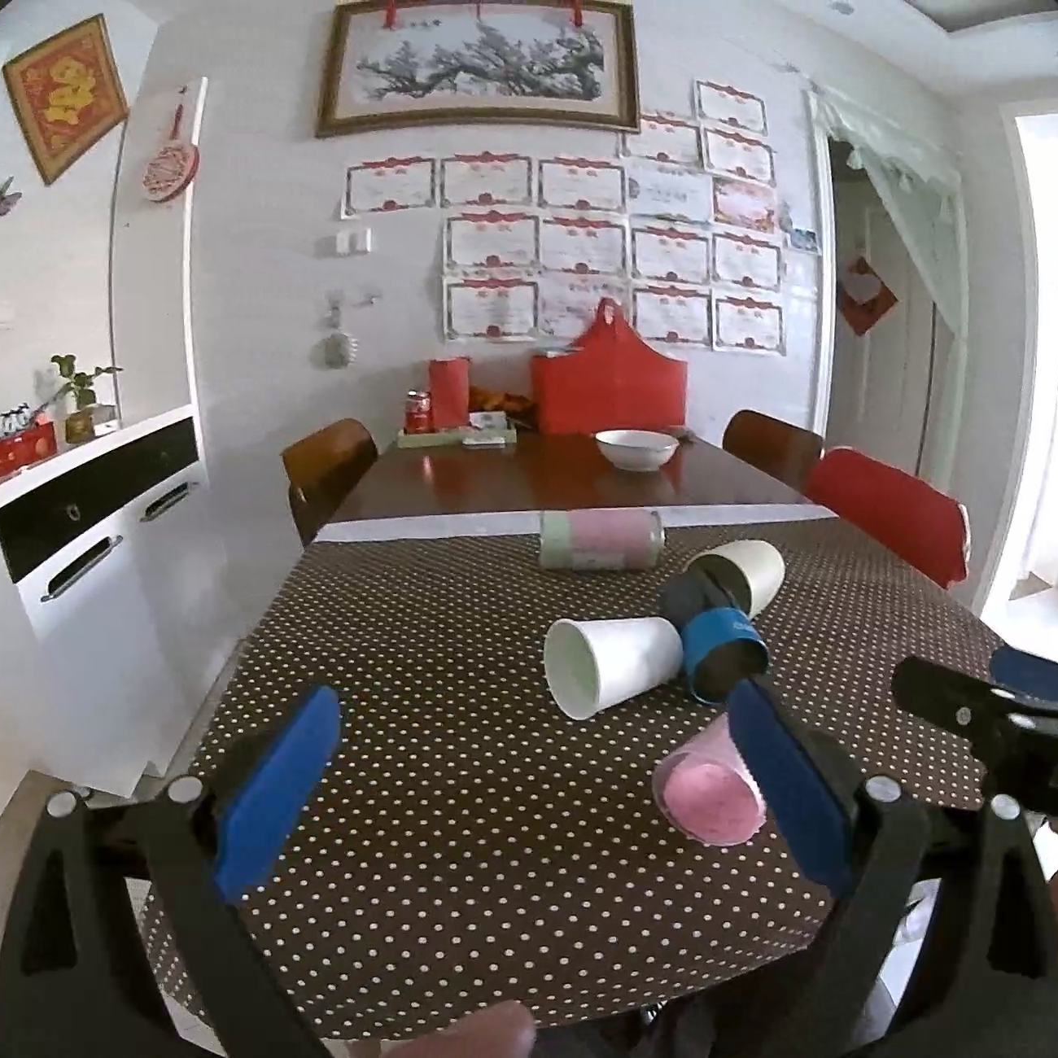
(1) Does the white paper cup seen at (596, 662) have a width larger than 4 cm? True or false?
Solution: true
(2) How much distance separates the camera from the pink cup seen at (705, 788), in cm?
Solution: 25.2 cm or so.
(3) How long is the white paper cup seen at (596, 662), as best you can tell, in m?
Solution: It's about 0.104 m long.
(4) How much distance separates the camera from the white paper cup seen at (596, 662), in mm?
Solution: It's about 323 mm away.
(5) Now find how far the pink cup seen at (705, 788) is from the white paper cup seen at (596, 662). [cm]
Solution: Looks like 11.0 cm.
